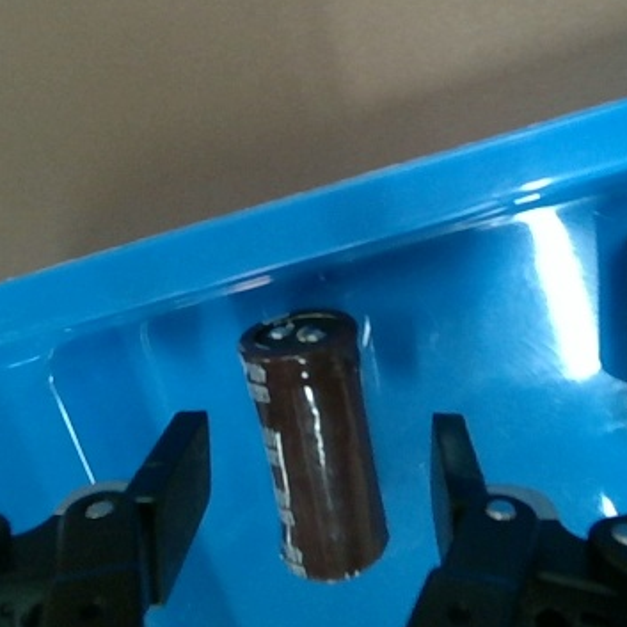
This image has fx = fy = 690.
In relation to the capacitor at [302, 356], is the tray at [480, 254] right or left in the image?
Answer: right
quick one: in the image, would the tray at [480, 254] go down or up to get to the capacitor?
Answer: down
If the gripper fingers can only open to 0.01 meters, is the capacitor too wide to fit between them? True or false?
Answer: true
